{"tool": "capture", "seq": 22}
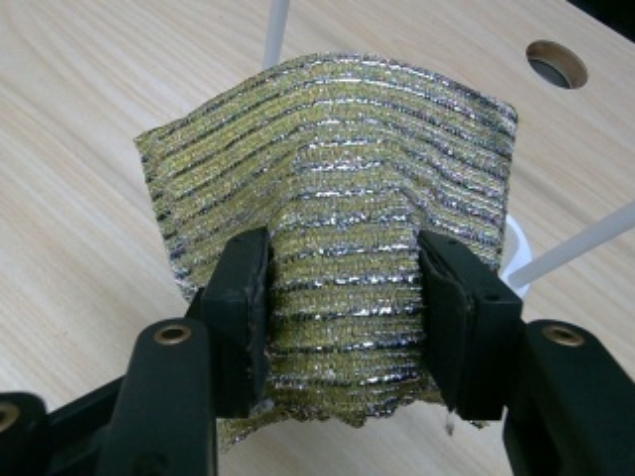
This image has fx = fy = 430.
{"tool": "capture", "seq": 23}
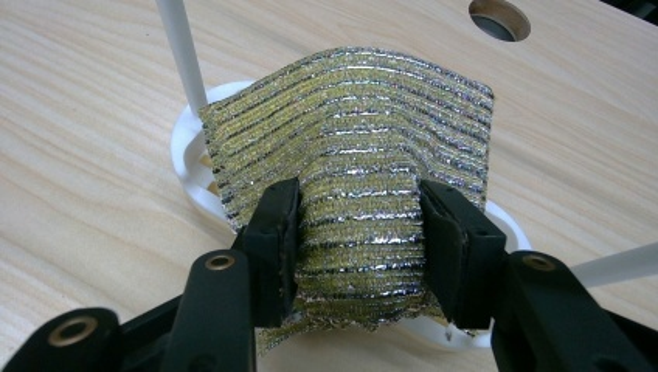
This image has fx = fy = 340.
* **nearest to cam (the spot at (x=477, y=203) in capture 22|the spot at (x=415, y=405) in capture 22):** spot at (x=477, y=203) in capture 22
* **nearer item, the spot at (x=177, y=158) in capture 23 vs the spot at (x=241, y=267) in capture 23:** spot at (x=241, y=267) in capture 23
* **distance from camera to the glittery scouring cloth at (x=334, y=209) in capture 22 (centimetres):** 9.4
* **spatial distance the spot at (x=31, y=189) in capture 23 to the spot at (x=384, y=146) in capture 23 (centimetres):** 15.8
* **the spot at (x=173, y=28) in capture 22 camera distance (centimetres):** 26.3
